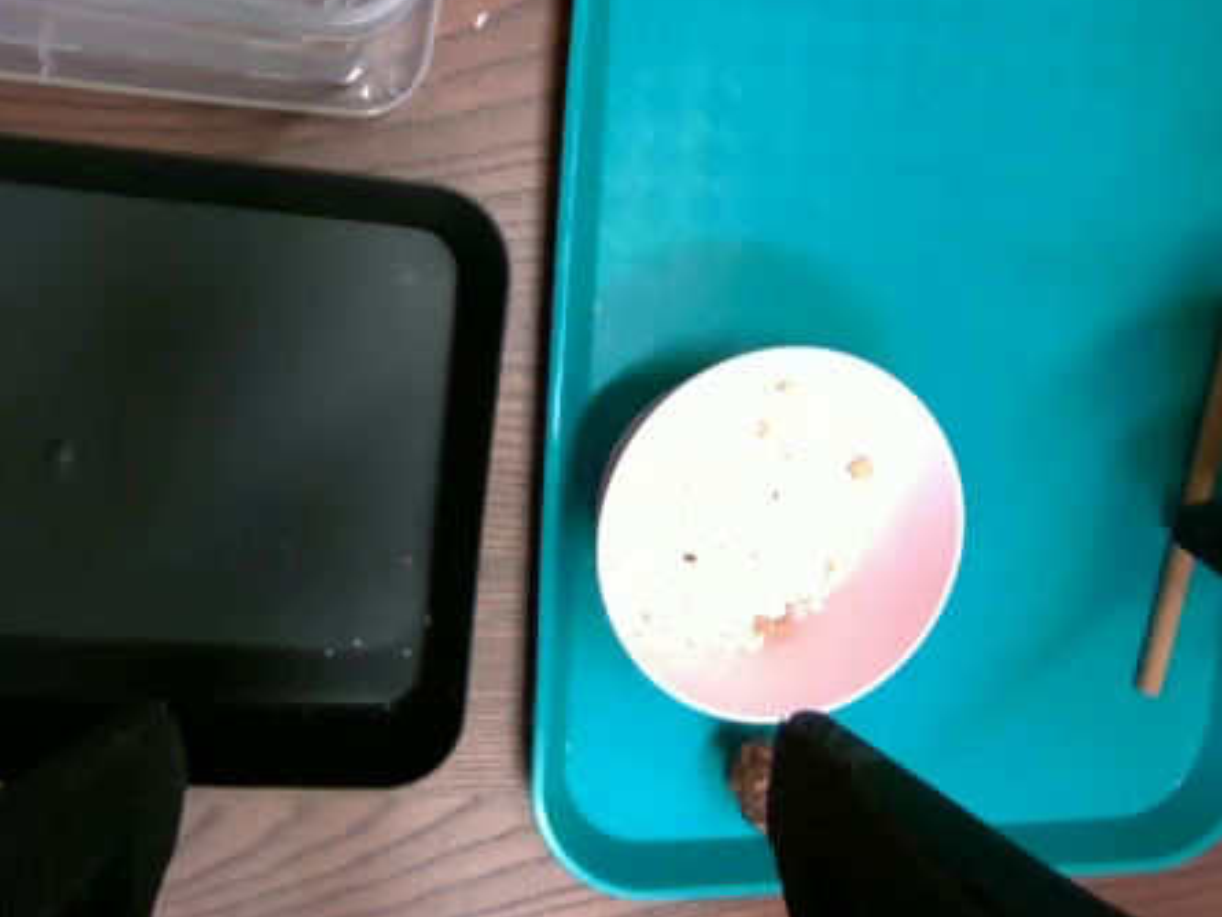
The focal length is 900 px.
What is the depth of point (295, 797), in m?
0.317
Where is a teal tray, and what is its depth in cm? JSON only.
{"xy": [921, 135], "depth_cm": 31.3}
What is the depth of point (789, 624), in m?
0.314
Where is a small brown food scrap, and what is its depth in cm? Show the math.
Pixel: (748, 770)
Edge pixels: (749, 742), (749, 819)
Span in pixels = 819 - 742 = 77 px
True span ≈ 2.7 cm
Depth = focal length × true span / span in pixels = 900 × 2.7 / 77 = 31.6 cm
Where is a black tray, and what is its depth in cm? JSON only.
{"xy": [53, 391], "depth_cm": 28.2}
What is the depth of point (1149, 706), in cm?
36.4
